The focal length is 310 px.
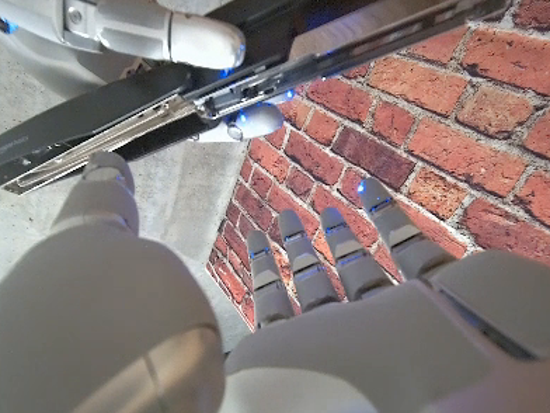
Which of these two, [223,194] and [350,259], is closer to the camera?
[350,259]

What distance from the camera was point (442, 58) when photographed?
56.7 centimetres

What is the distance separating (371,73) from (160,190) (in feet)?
2.015

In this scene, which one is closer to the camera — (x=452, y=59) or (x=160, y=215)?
(x=452, y=59)

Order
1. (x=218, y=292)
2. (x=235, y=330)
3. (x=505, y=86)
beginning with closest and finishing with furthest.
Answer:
1. (x=505, y=86)
2. (x=218, y=292)
3. (x=235, y=330)

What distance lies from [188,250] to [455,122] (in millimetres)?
845

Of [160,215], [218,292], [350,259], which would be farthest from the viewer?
[218,292]

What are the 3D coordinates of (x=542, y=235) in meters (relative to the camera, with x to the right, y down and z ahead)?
(0.378, 0.039, 0.458)

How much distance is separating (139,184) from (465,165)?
2.496 ft

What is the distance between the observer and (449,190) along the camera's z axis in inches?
21.62

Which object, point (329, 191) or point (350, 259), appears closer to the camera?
point (350, 259)

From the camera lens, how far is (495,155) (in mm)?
505

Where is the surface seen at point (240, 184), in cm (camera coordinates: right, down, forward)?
(-11.0, -5.9, 98.3)

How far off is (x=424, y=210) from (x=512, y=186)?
130 millimetres

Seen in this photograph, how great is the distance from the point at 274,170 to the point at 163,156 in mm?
308

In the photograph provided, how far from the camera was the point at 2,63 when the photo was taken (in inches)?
23.01

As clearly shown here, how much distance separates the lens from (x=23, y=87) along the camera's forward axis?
61.7cm

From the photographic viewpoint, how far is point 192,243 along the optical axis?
1.069 m

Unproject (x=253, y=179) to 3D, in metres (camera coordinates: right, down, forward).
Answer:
(-0.067, -0.071, 0.934)

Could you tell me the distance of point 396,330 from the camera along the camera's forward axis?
0.204ft

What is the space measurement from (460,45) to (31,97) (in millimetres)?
801

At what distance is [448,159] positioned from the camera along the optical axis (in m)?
0.553

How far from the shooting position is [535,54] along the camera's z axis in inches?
18.84
